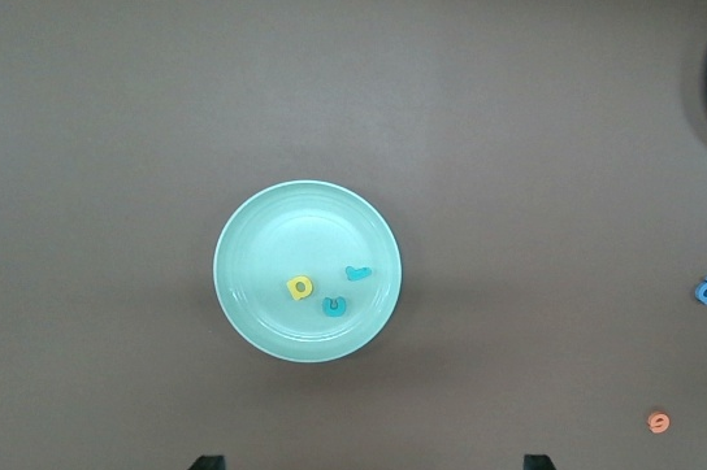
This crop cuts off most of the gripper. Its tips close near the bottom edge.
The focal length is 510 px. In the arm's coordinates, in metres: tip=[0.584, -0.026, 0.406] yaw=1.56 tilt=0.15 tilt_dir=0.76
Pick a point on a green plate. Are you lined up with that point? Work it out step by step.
Green plate: pixel (313, 230)
Going straight down, the gripper lands at: (360, 262)
Gap right in the image ≈ -0.050 m
Gap up in the image ≈ 0.036 m
Image right, in the arm's axes = (cos(yaw), sin(yaw)) = (cos(1.56), sin(1.56)) = (0.011, 1.000)
Image up, in the arm's axes = (-sin(yaw), cos(yaw)) = (-1.000, 0.011)
Move = gap right * image right + gap up * image up = -0.050 * (0.011, 1.000) + 0.036 * (-1.000, 0.011) = (-0.037, -0.050) m
Goal = tip + move = (0.584, -0.026) + (-0.037, -0.050) = (0.547, -0.076) m
Distance to move = sqrt((-0.037)^2 + (-0.050)^2) = 0.062 m
Lined up (within 0.02 m)? 0.062 >= 0.02, so no
